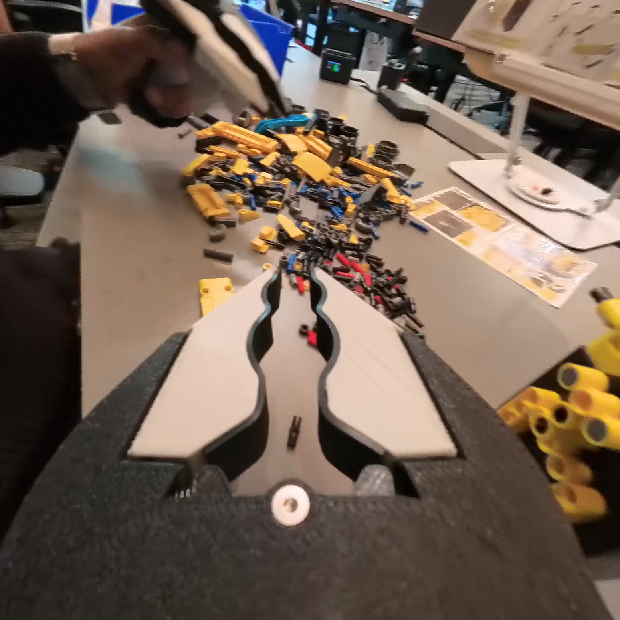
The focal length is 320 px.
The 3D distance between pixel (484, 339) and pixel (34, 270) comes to 13.2in.
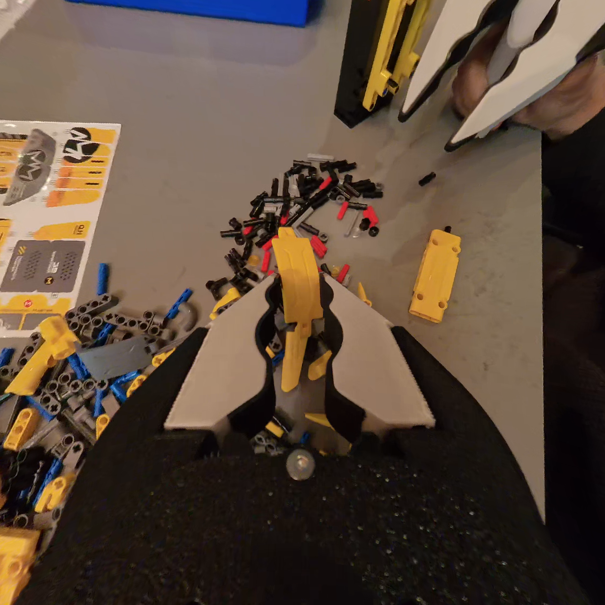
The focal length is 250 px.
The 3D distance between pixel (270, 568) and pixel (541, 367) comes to 8.8in.
